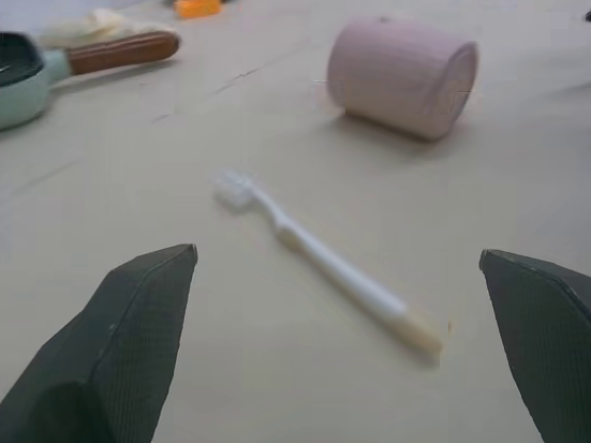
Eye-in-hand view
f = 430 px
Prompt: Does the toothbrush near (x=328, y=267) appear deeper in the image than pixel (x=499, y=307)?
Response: yes

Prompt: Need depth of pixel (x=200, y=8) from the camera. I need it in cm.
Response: Depth: 71.1 cm.

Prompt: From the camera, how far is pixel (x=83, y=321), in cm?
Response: Close to 6.5 cm.

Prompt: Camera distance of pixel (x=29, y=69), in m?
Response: About 0.392 m from the camera.

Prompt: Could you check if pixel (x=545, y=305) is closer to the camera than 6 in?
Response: yes

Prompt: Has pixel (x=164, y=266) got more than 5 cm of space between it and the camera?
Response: yes

